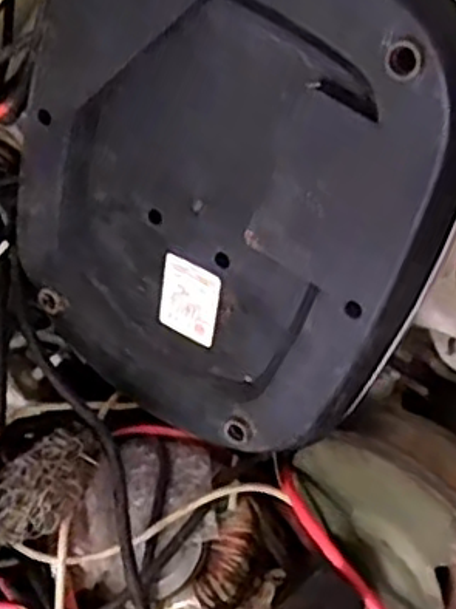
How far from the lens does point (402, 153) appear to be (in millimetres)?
393

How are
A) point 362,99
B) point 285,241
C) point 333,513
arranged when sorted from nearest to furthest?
point 362,99 → point 285,241 → point 333,513

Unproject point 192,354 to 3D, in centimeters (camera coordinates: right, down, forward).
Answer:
(-2.1, 3.0, 51.9)

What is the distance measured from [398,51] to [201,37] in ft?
0.355

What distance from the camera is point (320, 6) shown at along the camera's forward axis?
382 millimetres

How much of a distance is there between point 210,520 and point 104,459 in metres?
0.075

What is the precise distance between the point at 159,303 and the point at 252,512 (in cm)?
13.9

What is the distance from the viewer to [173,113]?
46.1 centimetres

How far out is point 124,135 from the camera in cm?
48.0

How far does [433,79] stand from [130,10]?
161 millimetres

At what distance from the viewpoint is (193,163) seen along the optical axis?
46.6 cm

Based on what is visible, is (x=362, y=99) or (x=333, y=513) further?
(x=333, y=513)

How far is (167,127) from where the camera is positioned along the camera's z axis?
465 mm

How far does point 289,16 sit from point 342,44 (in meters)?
0.028

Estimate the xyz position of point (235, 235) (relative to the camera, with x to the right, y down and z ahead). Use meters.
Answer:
(0.004, -0.036, 0.467)

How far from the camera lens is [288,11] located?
392 mm

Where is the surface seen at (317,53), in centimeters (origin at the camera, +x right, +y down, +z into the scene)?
(4.1, -11.3, 40.2)

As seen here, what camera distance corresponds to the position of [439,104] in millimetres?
373

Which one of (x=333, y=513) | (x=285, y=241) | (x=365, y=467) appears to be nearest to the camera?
(x=285, y=241)

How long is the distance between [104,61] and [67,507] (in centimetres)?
24.2

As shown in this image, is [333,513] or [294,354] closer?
[294,354]

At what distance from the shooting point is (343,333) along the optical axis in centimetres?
44.1

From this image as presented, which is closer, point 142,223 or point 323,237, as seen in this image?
point 323,237
